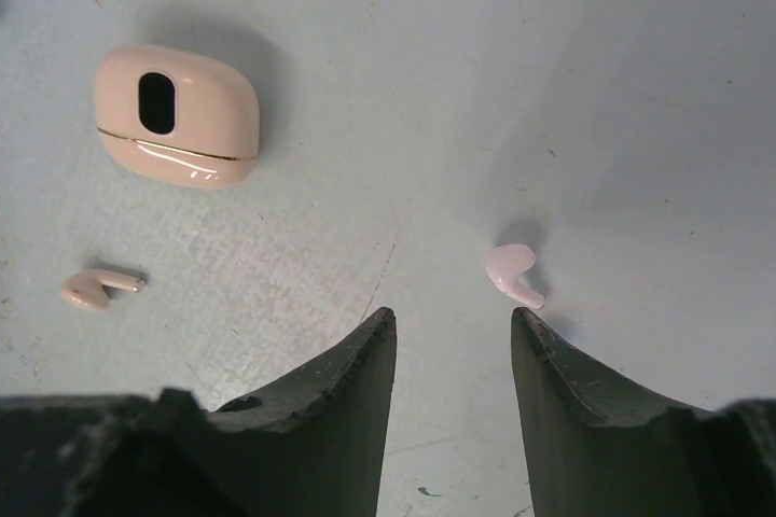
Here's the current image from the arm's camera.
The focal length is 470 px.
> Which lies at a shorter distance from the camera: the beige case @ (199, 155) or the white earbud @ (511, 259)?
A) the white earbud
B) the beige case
B
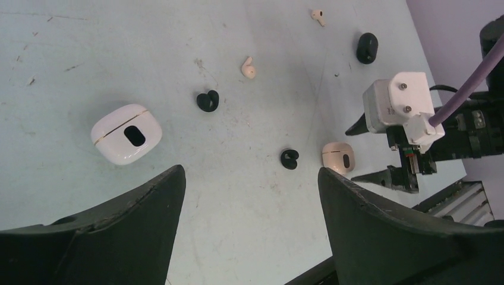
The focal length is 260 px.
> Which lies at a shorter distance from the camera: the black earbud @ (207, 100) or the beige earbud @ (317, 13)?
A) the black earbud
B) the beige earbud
A
